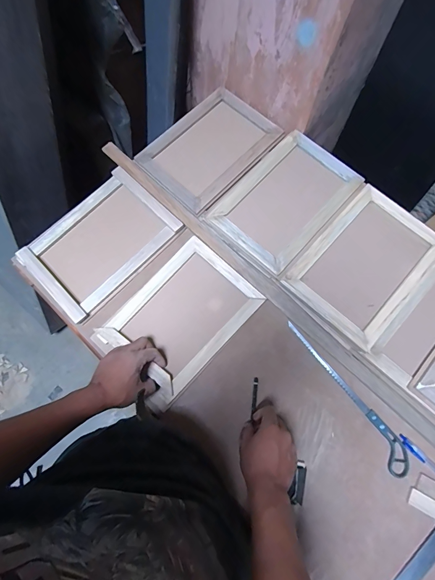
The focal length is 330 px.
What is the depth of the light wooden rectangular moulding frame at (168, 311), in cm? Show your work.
Edge pixels: (257, 290), (148, 404)
Real span ≈ 31.4 cm
Span in pixels = √((257 - 148)² + (404 - 290)²) = 158 px
Depth = focal length · real span / span in pixels = 330 · 31.4 / 158 = 65.6 cm
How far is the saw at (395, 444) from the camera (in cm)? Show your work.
Edge pixels: (290, 323), (397, 478)
Real span ≈ 35.7 cm
Span in pixels = √((397 - 290)² + (478 - 323)²) = 188 px
Depth = focal length · real span / span in pixels = 330 · 35.7 / 188 = 62.7 cm
